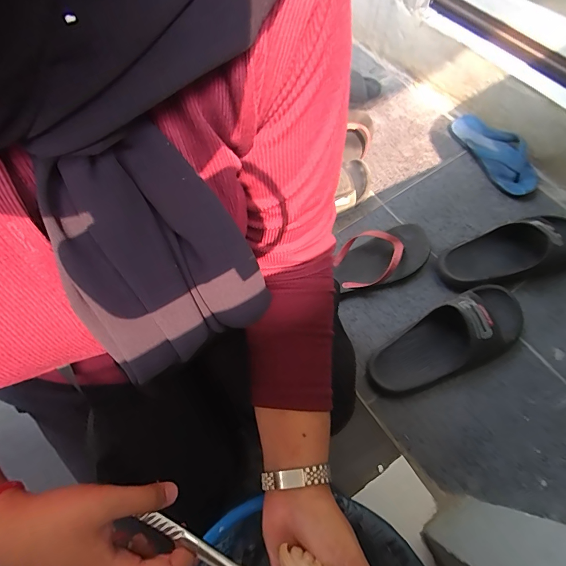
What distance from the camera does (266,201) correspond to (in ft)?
0.871

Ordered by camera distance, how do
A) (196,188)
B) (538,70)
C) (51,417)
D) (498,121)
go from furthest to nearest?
(498,121)
(538,70)
(51,417)
(196,188)

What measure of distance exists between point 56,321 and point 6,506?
12.9 cm

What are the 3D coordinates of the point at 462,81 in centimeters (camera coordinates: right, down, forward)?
(40.7, -45.8, 84.0)

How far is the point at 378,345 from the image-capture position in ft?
2.173

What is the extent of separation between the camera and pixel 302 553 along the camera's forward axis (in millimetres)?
297

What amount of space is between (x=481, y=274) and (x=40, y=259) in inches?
27.13

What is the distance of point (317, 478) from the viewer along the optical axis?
305mm

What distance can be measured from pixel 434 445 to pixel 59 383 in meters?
0.533

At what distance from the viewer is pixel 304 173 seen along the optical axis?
0.807 ft

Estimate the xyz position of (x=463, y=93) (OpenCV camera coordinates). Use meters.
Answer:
(0.413, -0.436, 0.849)

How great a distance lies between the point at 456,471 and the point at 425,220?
46.0 cm

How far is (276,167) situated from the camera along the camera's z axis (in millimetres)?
237

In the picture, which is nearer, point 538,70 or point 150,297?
point 150,297

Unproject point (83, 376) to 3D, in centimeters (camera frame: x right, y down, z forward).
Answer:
(-19.2, 9.0, 35.8)

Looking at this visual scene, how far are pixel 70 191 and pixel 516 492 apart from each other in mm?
684

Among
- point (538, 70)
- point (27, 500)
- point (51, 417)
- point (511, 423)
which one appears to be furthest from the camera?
point (538, 70)

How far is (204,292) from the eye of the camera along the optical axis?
23.2 cm

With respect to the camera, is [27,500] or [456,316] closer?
[27,500]

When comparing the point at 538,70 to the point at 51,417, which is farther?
the point at 538,70

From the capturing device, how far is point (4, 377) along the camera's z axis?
227mm

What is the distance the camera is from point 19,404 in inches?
16.34

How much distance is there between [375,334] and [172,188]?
0.552m
